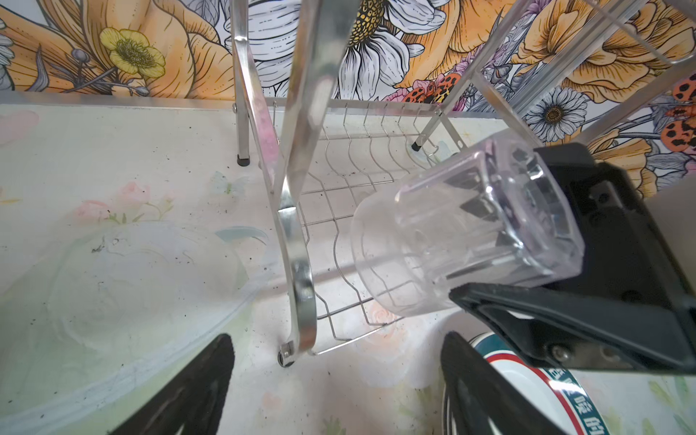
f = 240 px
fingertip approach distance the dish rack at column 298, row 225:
57 mm
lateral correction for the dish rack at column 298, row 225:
Left
